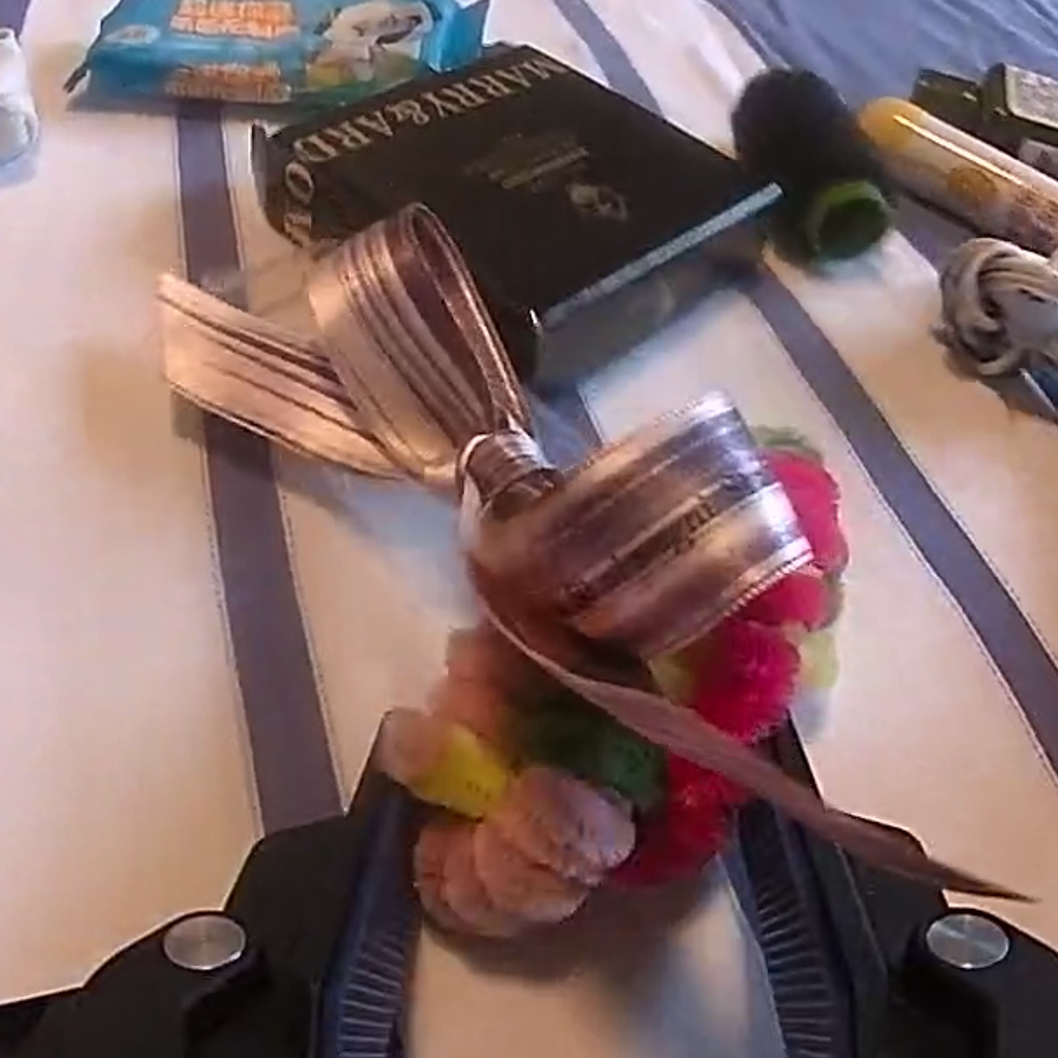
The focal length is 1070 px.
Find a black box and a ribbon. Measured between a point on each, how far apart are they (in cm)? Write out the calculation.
Black box: at (591, 219), depth ≈ 18.2 cm
Ribbon: at (601, 565), depth ≈ 10.4 cm
Offset in the image plane ≈ 5.3 cm
Depth offset = 18.2 − 10.4 = 7.8 cm
Distance = √(offset in the image plane² + depth offset²) = √(5.3² + 7.8²) = 9.4 cm
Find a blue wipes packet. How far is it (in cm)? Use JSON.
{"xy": [263, 32], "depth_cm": 22.1}
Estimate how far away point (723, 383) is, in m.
0.19
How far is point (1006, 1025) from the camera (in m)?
0.07
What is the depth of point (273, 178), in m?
0.19
